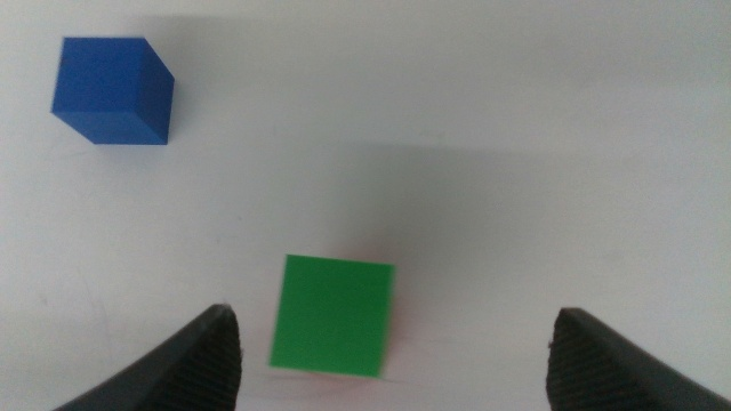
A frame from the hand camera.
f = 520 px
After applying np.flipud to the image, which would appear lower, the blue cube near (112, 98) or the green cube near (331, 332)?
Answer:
the blue cube
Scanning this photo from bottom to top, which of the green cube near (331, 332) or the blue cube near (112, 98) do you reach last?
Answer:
the blue cube
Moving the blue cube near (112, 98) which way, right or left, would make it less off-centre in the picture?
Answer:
right
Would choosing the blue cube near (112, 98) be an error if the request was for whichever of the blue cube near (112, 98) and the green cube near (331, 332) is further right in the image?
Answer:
yes
